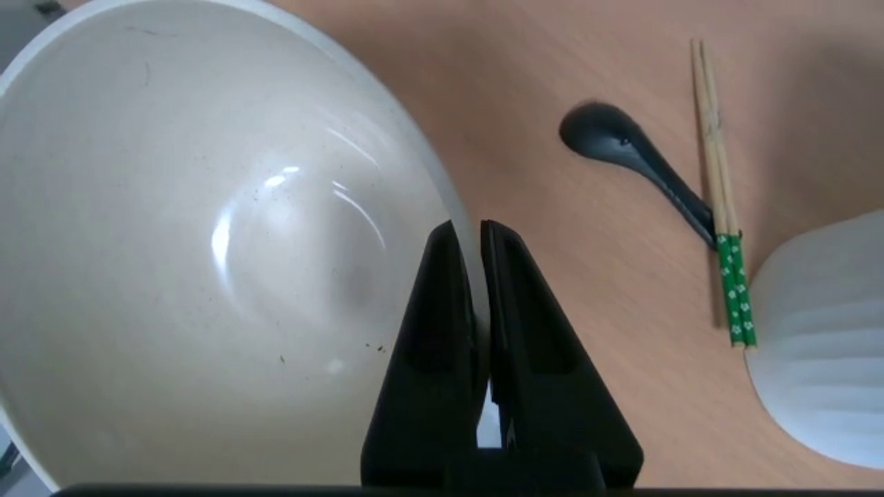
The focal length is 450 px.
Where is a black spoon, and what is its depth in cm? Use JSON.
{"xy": [600, 131], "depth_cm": 29.0}
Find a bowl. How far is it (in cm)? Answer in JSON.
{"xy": [228, 195], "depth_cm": 16.2}
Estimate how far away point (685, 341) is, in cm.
28.3
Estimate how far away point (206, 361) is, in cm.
16.3
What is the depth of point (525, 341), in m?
0.084
